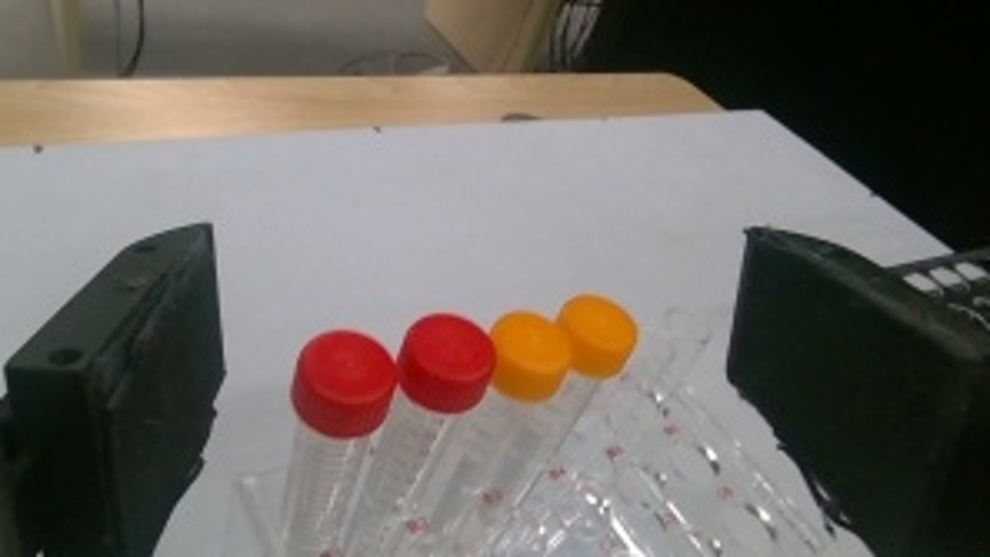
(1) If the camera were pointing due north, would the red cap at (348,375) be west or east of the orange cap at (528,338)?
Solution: west
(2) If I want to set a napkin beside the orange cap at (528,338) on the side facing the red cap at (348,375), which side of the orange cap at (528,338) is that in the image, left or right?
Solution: left
